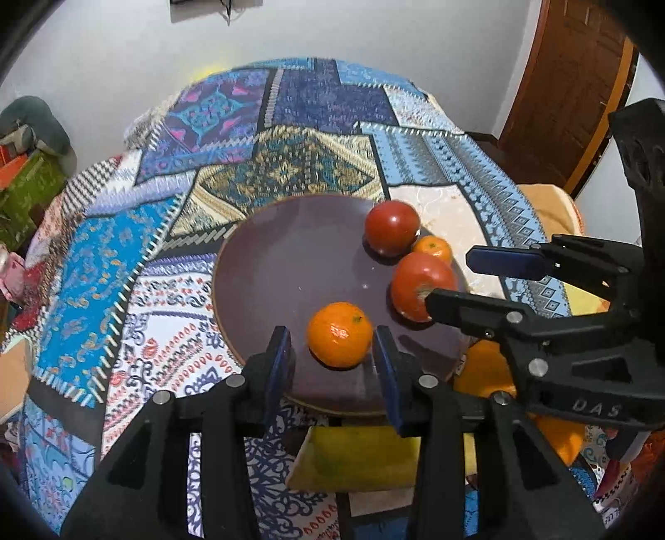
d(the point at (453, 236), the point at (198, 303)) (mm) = 237
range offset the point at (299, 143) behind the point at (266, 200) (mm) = 45
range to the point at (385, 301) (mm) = 188
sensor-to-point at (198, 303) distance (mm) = 166
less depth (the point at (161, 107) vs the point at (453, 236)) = point at (453, 236)
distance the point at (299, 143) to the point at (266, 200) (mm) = 101
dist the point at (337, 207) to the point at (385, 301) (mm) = 100
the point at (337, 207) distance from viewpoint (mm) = 234
